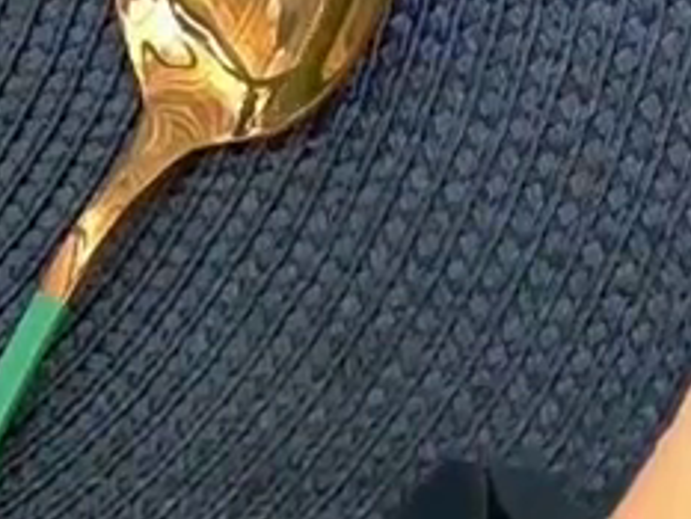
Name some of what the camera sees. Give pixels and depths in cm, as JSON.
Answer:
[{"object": "spoon", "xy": [182, 93], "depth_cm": 13.5}]

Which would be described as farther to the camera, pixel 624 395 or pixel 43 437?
pixel 43 437

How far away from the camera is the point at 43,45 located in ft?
0.474

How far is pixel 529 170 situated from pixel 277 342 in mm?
41

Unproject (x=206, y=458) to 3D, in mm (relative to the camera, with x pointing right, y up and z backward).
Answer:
(-19, -28, -133)

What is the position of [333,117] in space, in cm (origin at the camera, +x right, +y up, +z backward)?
(-0.1, 1.9, -13.3)

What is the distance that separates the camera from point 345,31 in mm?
129

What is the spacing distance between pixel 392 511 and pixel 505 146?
50 millimetres

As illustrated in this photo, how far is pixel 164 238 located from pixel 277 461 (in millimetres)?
35

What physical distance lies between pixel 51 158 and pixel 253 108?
0.105 ft

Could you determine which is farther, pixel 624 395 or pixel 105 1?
pixel 105 1

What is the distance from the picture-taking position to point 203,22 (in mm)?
133

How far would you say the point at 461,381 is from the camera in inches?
4.91

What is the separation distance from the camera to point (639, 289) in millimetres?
120

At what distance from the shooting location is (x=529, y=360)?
123 millimetres

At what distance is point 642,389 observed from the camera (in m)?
0.119

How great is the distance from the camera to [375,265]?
130 millimetres
